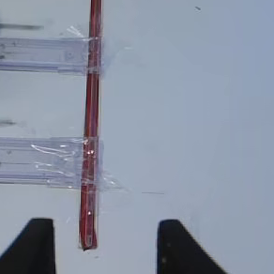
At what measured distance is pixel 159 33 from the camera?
42.5 centimetres

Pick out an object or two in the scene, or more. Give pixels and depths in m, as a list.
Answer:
- red strip [90,104]: 0.368 m

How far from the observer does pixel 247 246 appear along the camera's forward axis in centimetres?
31.1

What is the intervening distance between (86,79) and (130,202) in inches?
4.70

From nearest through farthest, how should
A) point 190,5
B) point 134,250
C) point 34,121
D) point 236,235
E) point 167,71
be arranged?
1. point 134,250
2. point 236,235
3. point 34,121
4. point 167,71
5. point 190,5

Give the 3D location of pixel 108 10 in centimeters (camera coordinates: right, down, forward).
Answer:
(-2.8, -12.1, 43.7)

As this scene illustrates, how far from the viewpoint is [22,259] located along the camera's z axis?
0.09 meters

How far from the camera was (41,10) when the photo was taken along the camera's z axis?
1.407ft

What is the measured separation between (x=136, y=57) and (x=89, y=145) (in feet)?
0.34

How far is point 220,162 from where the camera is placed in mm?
347

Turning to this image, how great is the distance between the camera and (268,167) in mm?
349

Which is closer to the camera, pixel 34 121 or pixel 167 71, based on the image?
pixel 34 121

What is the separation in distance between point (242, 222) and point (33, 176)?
0.15 meters

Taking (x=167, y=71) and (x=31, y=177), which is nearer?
(x=31, y=177)

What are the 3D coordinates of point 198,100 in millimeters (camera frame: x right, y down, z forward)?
(50, -30, 381)

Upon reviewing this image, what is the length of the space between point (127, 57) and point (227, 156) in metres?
0.12

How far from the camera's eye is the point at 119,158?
1.119 ft

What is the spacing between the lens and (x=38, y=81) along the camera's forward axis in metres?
0.38
